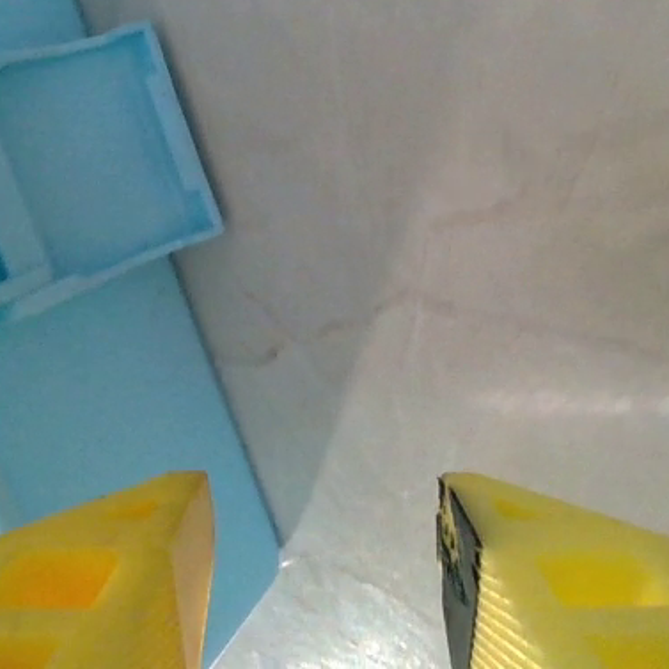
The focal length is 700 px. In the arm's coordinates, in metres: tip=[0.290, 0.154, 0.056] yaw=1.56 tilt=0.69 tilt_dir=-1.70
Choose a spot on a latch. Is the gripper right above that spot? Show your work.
Latch: pixel (20, 199)
Where the gripper would land: (481, 366)
Error right in the picture ≈ -0.077 m
Error up in the picture ≈ 0.026 m
Picture right, in the arm's axes = (cos(yaw), sin(yaw)) = (cos(1.56), sin(1.56)) = (0.011, 1.000)
Picture up, in the arm's axes = (-sin(yaw), cos(yaw)) = (-1.000, 0.011)
Move = error right * picture right + error up * picture up = -0.077 * (0.011, 1.000) + 0.026 * (-1.000, 0.011) = (-0.027, -0.077) m
Goal = tip + move = (0.290, 0.154) + (-0.027, -0.077) = (0.263, 0.077) m
Distance to move = sqrt((-0.027)^2 + (-0.077)^2) = 0.082 m
Lined up (within 0.02 m)? 0.082 >= 0.02, so no
